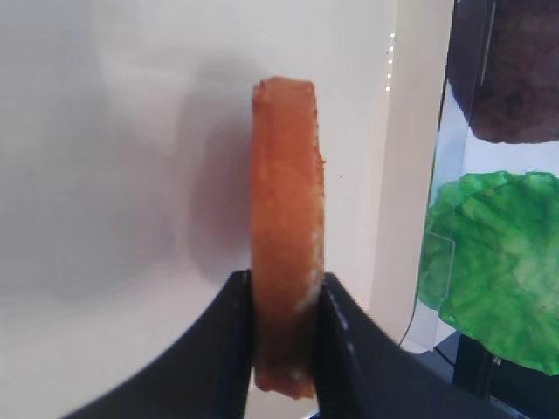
How much distance separates the camera from the point at (424,323)? (in cm) -> Maybe 27.7 centimeters.
How much distance separates the camera from the point at (443,227)? (in cm) -> Maybe 26.4 centimeters.
How much distance separates the camera from the point at (403,78)? (in cm) -> Maybe 21.0 centimeters.
